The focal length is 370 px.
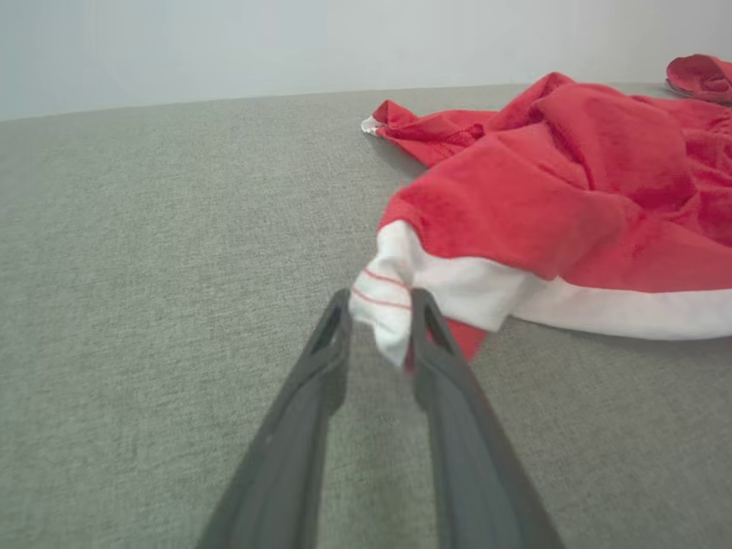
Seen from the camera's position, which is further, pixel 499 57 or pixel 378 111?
pixel 499 57

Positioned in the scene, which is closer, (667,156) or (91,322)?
(91,322)

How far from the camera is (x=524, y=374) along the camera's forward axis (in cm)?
15.2

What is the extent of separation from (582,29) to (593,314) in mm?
645

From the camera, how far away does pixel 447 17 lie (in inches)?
21.07

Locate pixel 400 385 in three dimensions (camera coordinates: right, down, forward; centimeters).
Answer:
(1.4, 4.4, 14.5)

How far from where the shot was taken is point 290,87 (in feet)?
1.756

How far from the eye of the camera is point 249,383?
14.4 centimetres

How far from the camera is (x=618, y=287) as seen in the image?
0.175 meters

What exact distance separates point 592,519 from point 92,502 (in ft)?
0.549

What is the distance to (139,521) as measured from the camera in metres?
0.113

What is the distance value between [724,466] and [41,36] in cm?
69.1

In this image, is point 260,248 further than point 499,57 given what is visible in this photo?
No

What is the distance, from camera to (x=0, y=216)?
210mm

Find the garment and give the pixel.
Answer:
[611,190]

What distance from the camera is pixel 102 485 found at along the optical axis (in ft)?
0.390

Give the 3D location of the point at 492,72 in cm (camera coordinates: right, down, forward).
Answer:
(20.5, -32.7, 60.2)

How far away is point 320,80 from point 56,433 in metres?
0.534
